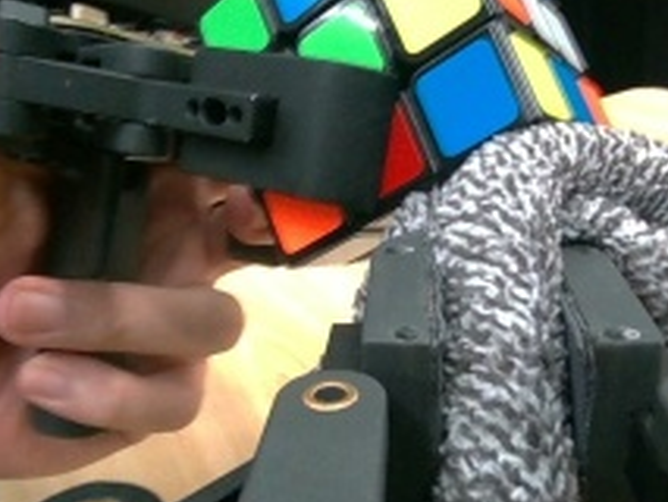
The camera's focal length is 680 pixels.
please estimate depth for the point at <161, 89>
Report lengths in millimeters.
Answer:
~126mm.
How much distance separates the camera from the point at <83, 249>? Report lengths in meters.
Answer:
~0.183m.
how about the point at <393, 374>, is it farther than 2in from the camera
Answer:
Yep.
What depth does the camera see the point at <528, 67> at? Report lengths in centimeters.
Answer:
~11.0cm.
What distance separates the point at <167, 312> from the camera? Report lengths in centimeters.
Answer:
~18.2cm.
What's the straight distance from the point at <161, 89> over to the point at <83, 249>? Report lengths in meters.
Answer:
~0.072m.
